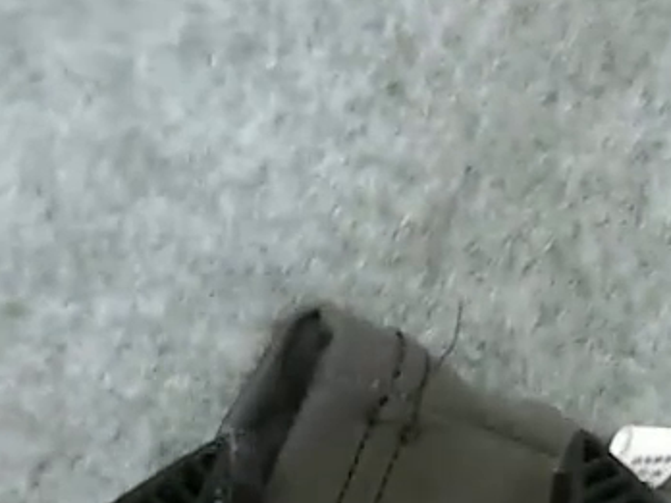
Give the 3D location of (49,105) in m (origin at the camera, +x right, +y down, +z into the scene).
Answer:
(-0.044, -0.023, 0.136)

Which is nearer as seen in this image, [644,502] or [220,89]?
[644,502]

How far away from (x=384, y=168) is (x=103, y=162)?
4.8 centimetres

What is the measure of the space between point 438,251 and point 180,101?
5.3 cm

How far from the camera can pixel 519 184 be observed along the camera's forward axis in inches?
6.42

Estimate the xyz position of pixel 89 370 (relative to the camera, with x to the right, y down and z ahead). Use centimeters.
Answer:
(-4.0, 2.0, 14.1)

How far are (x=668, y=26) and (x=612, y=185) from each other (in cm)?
3.1

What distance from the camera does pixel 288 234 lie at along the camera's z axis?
0.149 m

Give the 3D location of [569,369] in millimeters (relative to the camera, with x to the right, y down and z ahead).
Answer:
(45, 23, 170)

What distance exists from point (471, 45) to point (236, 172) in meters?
0.047

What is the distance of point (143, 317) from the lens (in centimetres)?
14.3

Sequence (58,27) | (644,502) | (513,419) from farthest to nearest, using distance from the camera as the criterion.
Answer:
1. (513,419)
2. (58,27)
3. (644,502)

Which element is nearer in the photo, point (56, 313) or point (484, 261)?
point (56, 313)

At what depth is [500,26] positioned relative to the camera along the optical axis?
15.9 centimetres

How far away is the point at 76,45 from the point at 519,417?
0.322 feet

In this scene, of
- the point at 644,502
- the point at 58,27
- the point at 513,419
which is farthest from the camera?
the point at 513,419

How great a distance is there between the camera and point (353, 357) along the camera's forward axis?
0.483 feet

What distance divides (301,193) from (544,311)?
2.09 inches

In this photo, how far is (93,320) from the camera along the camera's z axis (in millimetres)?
140

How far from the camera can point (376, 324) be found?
0.155m

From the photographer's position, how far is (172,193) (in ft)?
0.468

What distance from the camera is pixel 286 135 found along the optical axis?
0.148 meters
